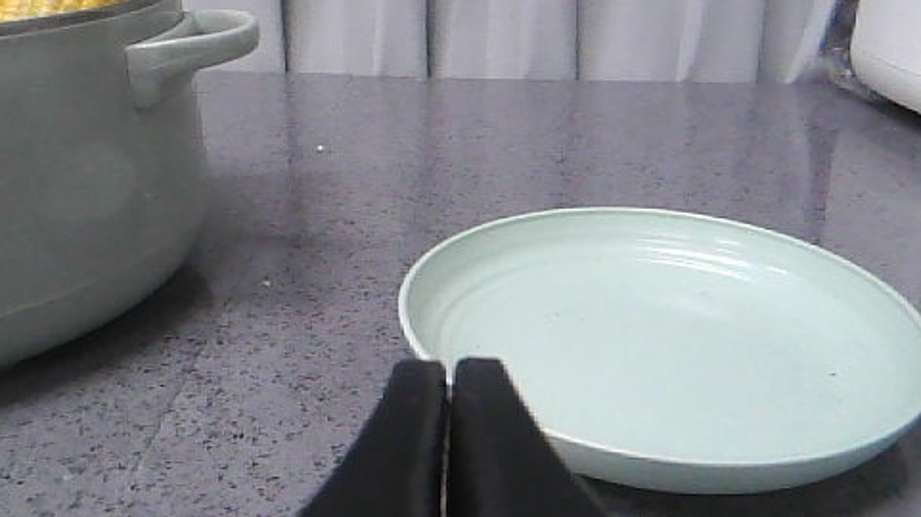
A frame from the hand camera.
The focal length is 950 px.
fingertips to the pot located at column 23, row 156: 0.254 m.
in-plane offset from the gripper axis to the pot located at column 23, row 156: Left by 0.142 m; down by 0.034 m.
